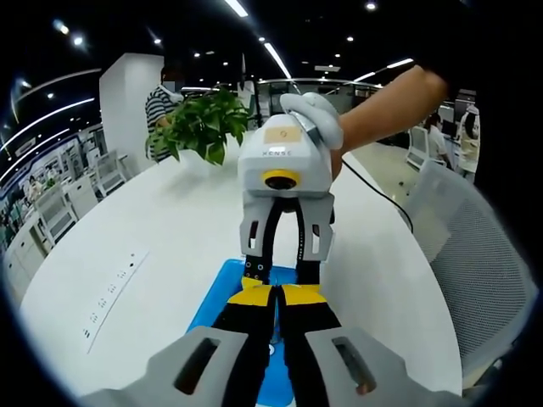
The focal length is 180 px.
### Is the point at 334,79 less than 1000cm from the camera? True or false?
True.

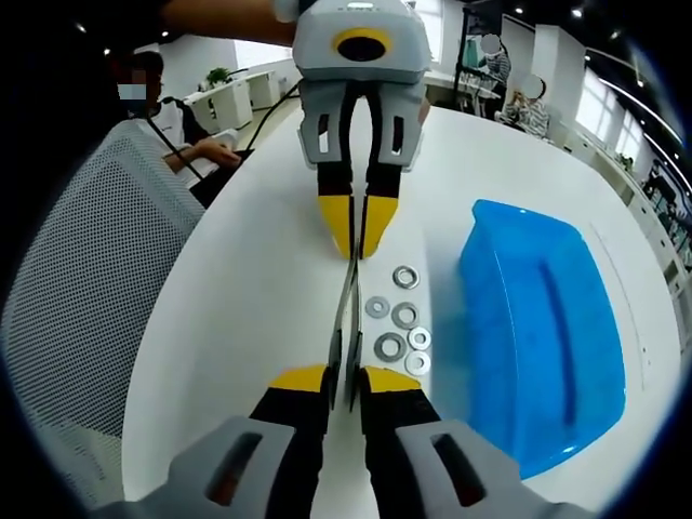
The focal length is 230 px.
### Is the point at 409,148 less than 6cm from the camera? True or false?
False.

